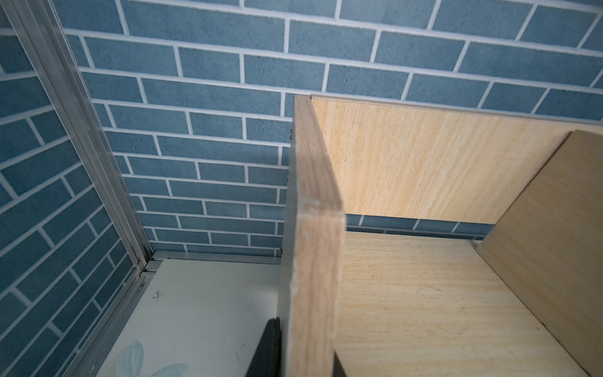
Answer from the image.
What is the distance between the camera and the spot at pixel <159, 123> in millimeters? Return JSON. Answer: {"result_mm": 356}
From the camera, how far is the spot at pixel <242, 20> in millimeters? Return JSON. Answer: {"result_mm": 283}
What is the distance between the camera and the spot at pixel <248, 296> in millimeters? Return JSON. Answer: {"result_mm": 422}
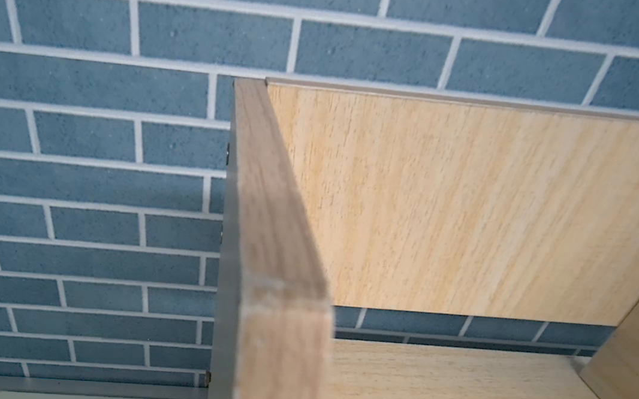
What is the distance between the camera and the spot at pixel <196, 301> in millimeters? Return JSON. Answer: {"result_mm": 418}
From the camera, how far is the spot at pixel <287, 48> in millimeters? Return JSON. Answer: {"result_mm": 343}
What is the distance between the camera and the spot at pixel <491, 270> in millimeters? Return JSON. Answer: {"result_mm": 291}
